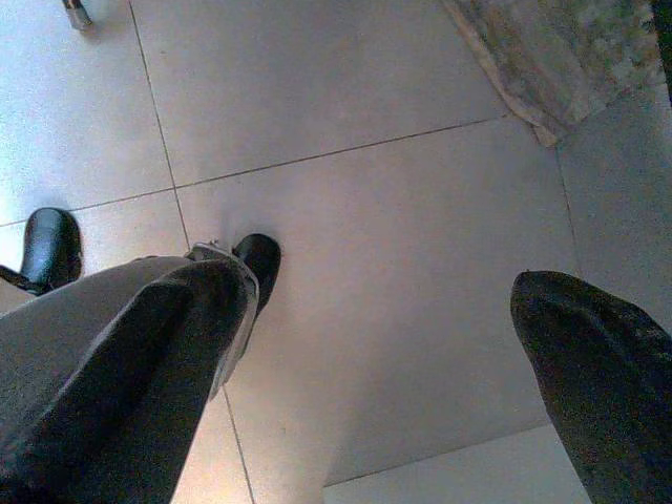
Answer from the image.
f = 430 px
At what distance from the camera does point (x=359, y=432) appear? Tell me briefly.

Maybe 0.640 m.

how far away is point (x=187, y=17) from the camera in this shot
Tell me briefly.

It's 0.583 m away.

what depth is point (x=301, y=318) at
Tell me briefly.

Depth: 0.627 m.

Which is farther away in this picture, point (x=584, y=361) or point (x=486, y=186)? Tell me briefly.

The farther one is point (x=486, y=186).

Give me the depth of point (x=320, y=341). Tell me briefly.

Roughly 0.631 m from the viewpoint.

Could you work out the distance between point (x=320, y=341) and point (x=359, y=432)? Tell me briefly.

Around 0.150 m.

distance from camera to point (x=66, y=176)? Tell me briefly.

Maybe 0.585 m.

